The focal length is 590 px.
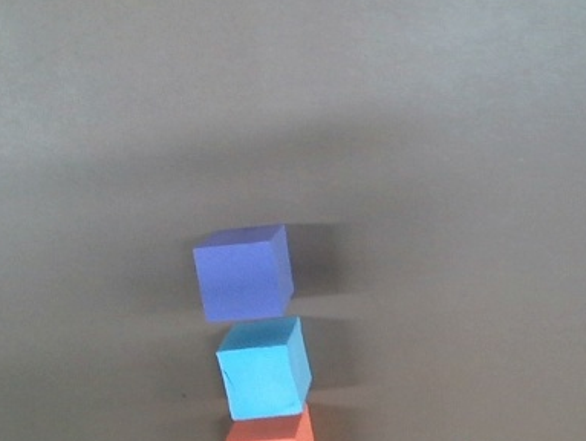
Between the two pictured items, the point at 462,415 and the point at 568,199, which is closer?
the point at 568,199

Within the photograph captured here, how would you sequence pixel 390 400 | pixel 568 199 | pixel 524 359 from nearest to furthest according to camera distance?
pixel 568 199
pixel 524 359
pixel 390 400

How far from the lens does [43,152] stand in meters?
0.520

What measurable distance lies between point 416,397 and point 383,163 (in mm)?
208

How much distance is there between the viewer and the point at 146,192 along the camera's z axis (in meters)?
0.511

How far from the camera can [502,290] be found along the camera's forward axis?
0.473 m

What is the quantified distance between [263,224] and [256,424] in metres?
0.174

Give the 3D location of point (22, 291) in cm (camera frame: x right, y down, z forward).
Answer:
(-24.8, 6.6, 55.6)

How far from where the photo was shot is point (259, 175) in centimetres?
49.0

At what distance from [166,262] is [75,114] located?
14.4 cm

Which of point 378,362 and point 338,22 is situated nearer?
point 338,22

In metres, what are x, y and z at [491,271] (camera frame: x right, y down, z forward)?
(0.162, 0.042, 0.472)

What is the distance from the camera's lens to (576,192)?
1.462 ft

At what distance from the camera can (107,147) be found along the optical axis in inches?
20.02

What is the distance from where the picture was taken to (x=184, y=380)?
548 millimetres

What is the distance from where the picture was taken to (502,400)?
495 millimetres

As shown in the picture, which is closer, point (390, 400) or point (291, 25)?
point (291, 25)

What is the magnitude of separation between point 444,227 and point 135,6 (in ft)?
0.983

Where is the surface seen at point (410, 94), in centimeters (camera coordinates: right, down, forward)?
(9.1, -9.6, 45.3)

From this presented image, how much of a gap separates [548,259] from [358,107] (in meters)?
0.194

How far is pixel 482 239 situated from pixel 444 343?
0.315 ft

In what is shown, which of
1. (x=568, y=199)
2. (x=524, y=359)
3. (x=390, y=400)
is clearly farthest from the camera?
(x=390, y=400)

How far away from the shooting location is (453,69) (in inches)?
17.44
